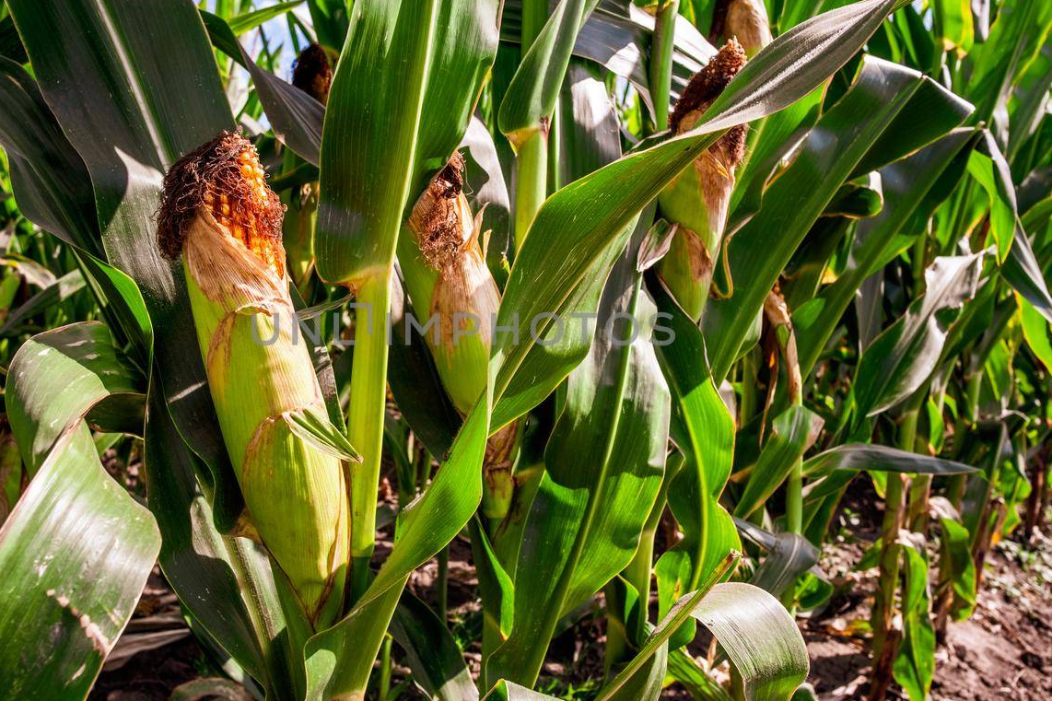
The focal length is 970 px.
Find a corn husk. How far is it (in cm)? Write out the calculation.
Pixel: (260, 367)
Endpoints: (202, 146), (326, 619)
Size in the image = √((326 − 202)² + (619 − 146)²) = 489 px
True size ≈ 26.0 cm
Distance from the camera = focal length × true size / size in the image = 970 × 26.0 / 489 = 51.6 cm
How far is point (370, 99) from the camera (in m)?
0.505
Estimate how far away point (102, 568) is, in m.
0.423
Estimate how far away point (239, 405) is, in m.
0.513
